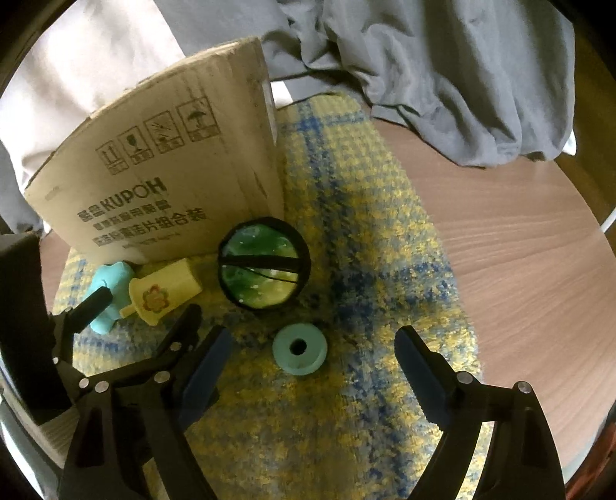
camera-to-point (245, 207) distance = 15.0cm
greater camera distance (point (124, 147), point (210, 306)) = Point (210, 306)
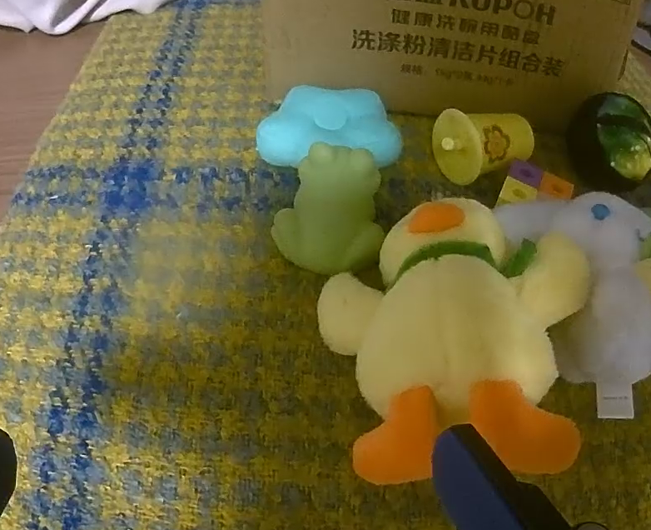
camera-to-point (648, 456) distance = 19.3cm
greater camera distance (point (286, 381), point (500, 510)) = Point (286, 381)
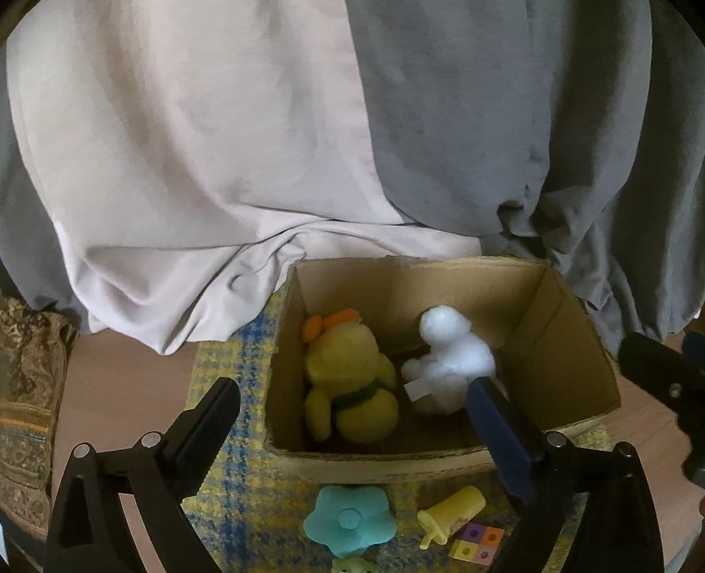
camera-to-point (587, 367) distance = 16.1cm
greater camera distance (point (262, 506), point (533, 475)) = Point (262, 506)
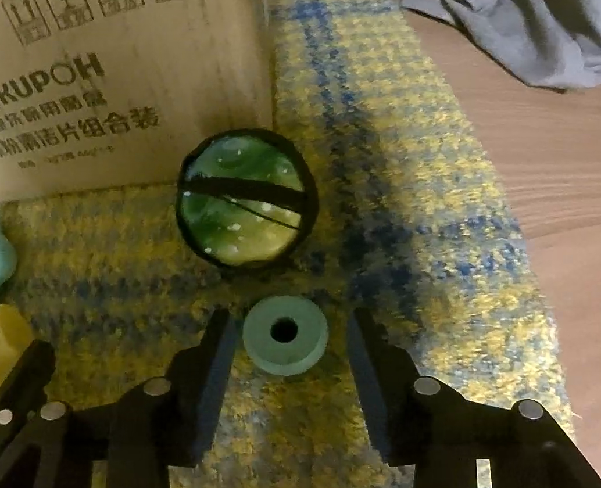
camera-to-point (34, 304) distance = 16.0cm
greater camera distance (point (28, 108), point (361, 31)) = Point (361, 31)
